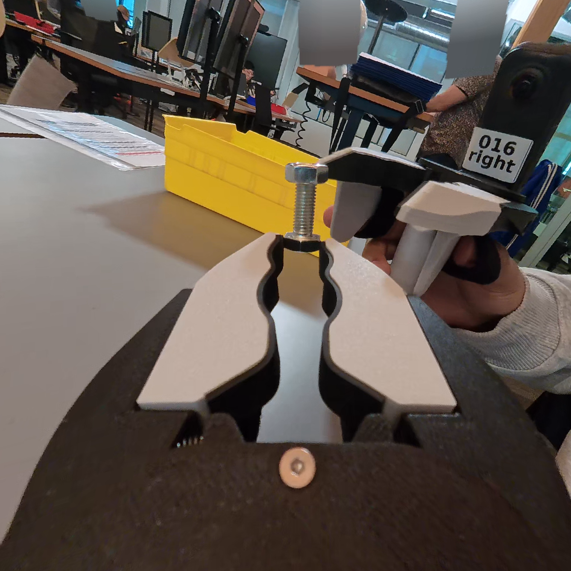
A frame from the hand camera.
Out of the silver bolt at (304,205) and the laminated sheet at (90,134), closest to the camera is the silver bolt.
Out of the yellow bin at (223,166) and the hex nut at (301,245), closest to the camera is the hex nut.
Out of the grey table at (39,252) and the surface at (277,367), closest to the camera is the surface at (277,367).
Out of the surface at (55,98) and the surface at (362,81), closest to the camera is the surface at (362,81).
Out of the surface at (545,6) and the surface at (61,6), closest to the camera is the surface at (545,6).
